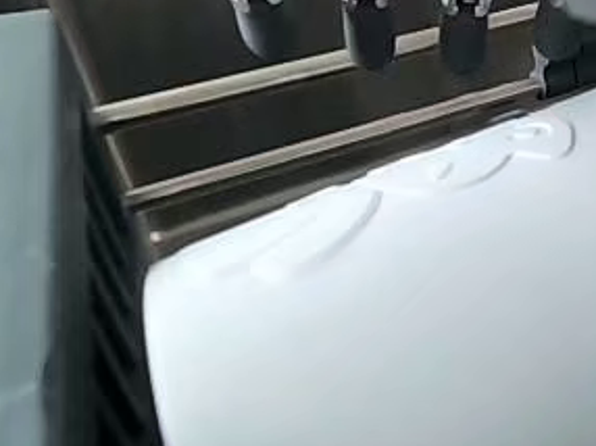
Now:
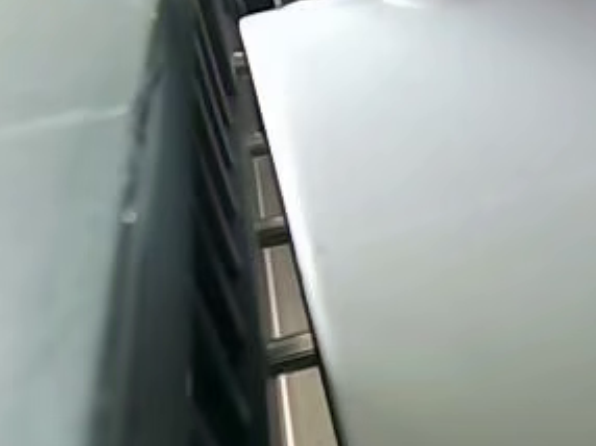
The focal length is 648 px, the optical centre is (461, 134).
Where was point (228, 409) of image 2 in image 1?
on the gripper
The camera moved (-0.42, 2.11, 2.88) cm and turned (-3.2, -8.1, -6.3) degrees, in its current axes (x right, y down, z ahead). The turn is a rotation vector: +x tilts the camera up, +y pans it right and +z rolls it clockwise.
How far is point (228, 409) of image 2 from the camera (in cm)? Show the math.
Match in image 1: it moves with the camera, so can't triangulate
Depth by eye ≈ 6.9 cm
